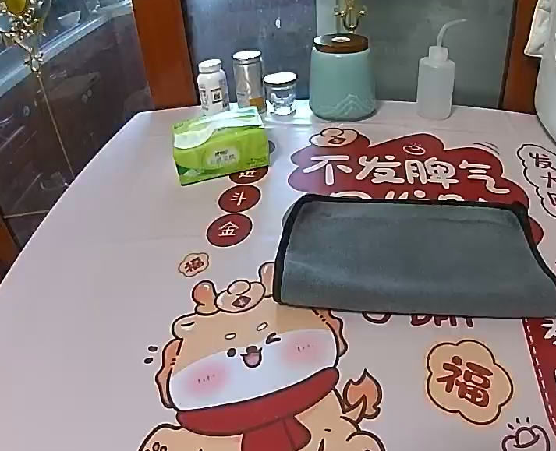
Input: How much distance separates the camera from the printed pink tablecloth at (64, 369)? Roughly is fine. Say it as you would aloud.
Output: Four hundred fifty-three millimetres.
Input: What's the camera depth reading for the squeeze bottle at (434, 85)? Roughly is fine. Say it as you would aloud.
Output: Seven hundred seventy-four millimetres.
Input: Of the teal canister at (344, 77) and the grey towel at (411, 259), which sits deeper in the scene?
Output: The teal canister.
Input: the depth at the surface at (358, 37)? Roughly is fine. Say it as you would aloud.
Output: Seven hundred seventy-six millimetres.
